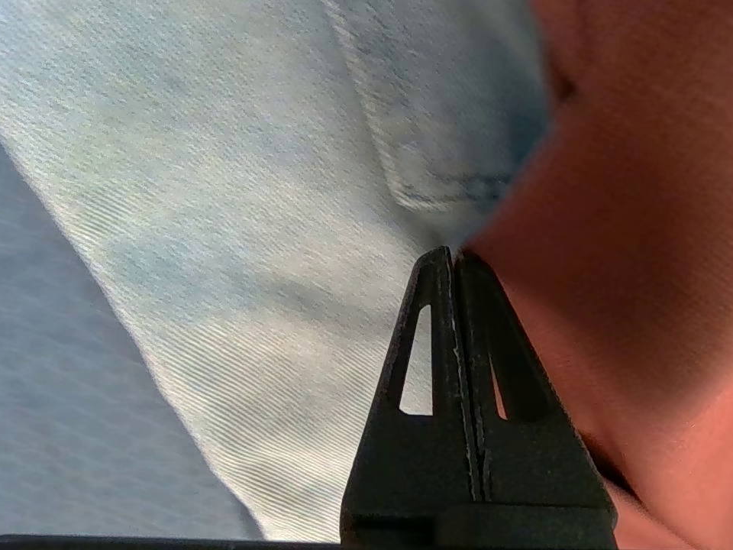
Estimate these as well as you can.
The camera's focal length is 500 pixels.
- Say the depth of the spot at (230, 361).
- I'd estimate 14.9 centimeters.
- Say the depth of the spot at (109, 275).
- I'd estimate 13.3 centimeters.
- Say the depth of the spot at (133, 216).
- I'd estimate 12.7 centimeters.
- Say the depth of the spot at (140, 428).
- I'd estimate 16.3 centimeters.
